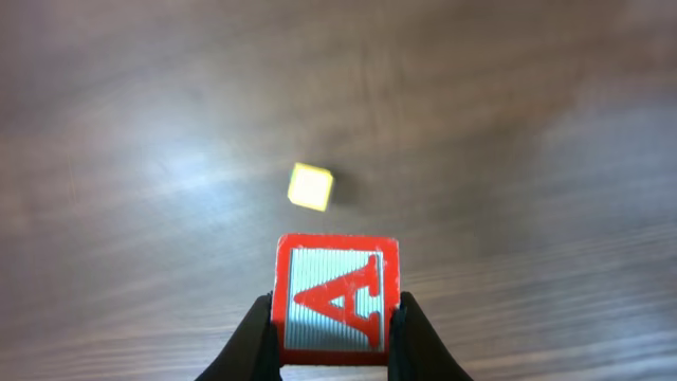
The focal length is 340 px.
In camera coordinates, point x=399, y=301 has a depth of 8.8 centimeters.
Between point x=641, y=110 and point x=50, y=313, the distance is 61.1 centimeters.
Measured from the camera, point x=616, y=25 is 31.4 centimeters away.
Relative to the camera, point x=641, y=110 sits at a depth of 31.3 centimeters.
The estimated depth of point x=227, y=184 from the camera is 33.7 centimeters.
